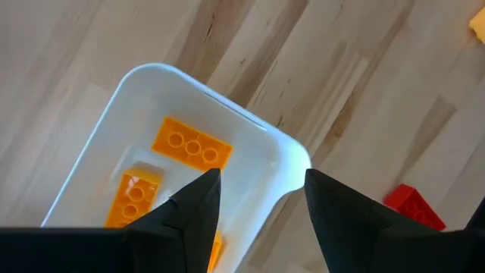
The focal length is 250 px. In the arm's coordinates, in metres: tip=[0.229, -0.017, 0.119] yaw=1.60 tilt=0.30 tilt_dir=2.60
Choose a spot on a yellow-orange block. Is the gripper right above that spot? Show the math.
Yellow-orange block: at (220, 242)
Going straight down, the gripper lands at: (232, 144)
Error right in the image ≈ -0.015 m
Error up in the image ≈ -0.098 m
Image right, in the arm's axes = (cos(yaw), sin(yaw)) = (cos(1.60), sin(1.60)) = (-0.029, 1.000)
Image up, in the arm's axes = (-sin(yaw), cos(yaw)) = (-1.000, -0.029)
Move = error right × image right + error up × image up = -0.015 × (-0.029, 1.000) + (-0.098) × (-1.000, -0.029) = (0.098, -0.012) m
New position = tip + move = (0.229, -0.017) + (0.098, -0.012) = (0.327, -0.029) m
Length of the move = √(0.098² + (-0.012)²) = 0.099 m
Lined up (within 0.02 m)? 0.099 ≥ 0.02, so no
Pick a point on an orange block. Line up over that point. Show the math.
Orange block: at (187, 145)
Going straight down, the gripper lands at: (232, 144)
Error right in the image ≈ -0.042 m
Error up in the image ≈ 0.004 m
Image right, in the arm's axes = (cos(yaw), sin(yaw)) = (cos(1.60), sin(1.60)) = (-0.029, 1.000)
Image up, in the arm's axes = (-sin(yaw), cos(yaw)) = (-1.000, -0.029)
Move = error right × image right + error up × image up = -0.042 × (-0.029, 1.000) + 0.004 × (-1.000, -0.029) = (-0.003, -0.042) m
New position = tip + move = (0.229, -0.017) + (-0.003, -0.042) = (0.226, -0.059) m
Length of the move = √((-0.003)² + (-0.042)²) = 0.042 m
Lined up before the move (within 0.02 m)? 0.042 ≥ 0.02, so no
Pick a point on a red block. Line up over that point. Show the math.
Red block: at (405, 200)
Going straight down, the gripper lands at: (232, 144)
Error right in the image ≈ 0.184 m
Error up in the image ≈ -0.063 m
Image right, in the arm's axes = (cos(yaw), sin(yaw)) = (cos(1.60), sin(1.60)) = (-0.029, 1.000)
Image up, in the arm's axes = (-sin(yaw), cos(yaw)) = (-1.000, -0.029)
Move = error right × image right + error up × image up = 0.184 × (-0.029, 1.000) + (-0.063) × (-1.000, -0.029) = (0.058, 0.186) m
New position = tip + move = (0.229, -0.017) + (0.058, 0.186) = (0.287, 0.169) m
Length of the move = √(0.058² + 0.186²) = 0.195 m
Lined up before the move (within 0.02 m)? 0.195 ≥ 0.02, so no
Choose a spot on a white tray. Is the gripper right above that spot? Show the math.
White tray: at (159, 93)
Going straight down, the gripper lands at: (232, 144)
Error right in the image ≈ -0.069 m
Error up in the image ≈ 0.050 m
Image right, in the arm's axes = (cos(yaw), sin(yaw)) = (cos(1.60), sin(1.60)) = (-0.029, 1.000)
Image up, in the arm's axes = (-sin(yaw), cos(yaw)) = (-1.000, -0.029)
Move = error right × image right + error up × image up = -0.069 × (-0.029, 1.000) + 0.050 × (-1.000, -0.029) = (-0.048, -0.070) m
New position = tip + move = (0.229, -0.017) + (-0.048, -0.070) = (0.181, -0.087) m
Length of the move = √((-0.048)² + (-0.070)²) = 0.085 m
Lined up (within 0.02 m)? 0.085 ≥ 0.02, so no
